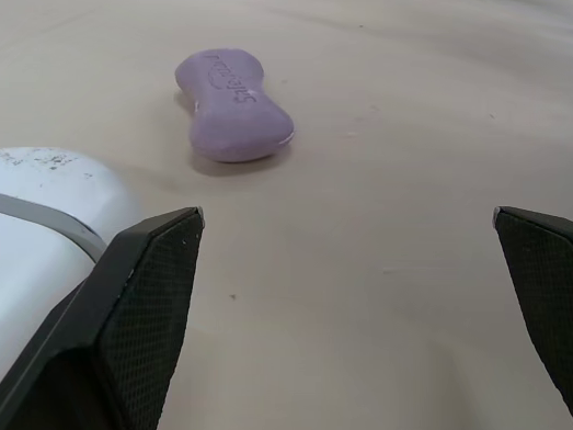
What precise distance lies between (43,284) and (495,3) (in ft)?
1.48

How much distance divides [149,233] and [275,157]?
143 millimetres

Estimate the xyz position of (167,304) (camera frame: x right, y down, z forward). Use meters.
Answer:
(-0.021, 0.016, 0.080)

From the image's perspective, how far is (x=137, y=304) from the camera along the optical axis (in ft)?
0.22

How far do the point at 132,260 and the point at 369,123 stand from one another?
0.19 m

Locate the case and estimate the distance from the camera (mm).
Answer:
(29,232), 117 mm

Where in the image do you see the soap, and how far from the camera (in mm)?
[232,106], 209 mm

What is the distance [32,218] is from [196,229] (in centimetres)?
5.2

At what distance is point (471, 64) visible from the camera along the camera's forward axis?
30.0cm

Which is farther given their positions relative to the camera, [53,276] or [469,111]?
[469,111]

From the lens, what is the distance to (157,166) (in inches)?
8.39

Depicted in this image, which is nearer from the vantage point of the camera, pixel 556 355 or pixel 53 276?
pixel 556 355

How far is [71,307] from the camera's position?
63mm

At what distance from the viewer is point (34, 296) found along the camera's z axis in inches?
4.29

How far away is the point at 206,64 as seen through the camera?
23.9 cm

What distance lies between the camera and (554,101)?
260 mm

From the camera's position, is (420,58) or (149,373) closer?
(149,373)

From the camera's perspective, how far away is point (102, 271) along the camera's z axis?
0.226 feet

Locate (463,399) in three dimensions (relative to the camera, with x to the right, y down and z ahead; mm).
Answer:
(50, 52, 119)
